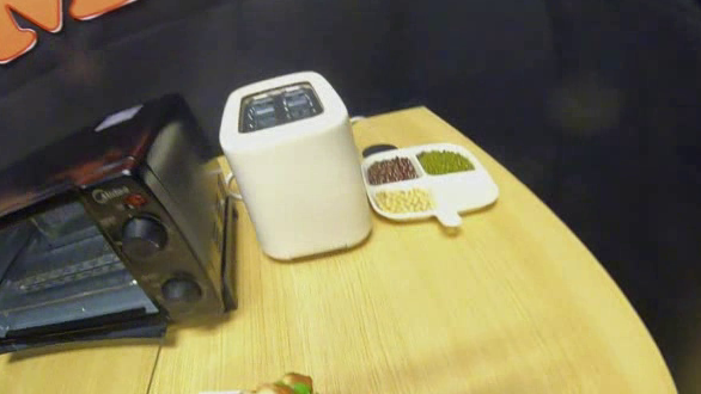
How far is the white slot toaster at (296, 166) located from the wooden table at (469, 334) (centimeters)? Round it. Say it as you would aloud.
twenty-two centimetres

If I'm looking through this camera, how far away is pixel (196, 241) (centimeters)? Round it. Say it as you would aloud.
twenty-nine centimetres

The divided white dish at (432, 183) and the wooden table at (469, 334): which one is nearer to the camera?
the wooden table

distance camera the white slot toaster at (296, 166)
In centimeters, please. Round it. Say it as you would aloud.
thirty-four centimetres

Camera distance of pixel (456, 254) (centimeters)? Round it. Say it as you would aloud.
thirty-nine centimetres

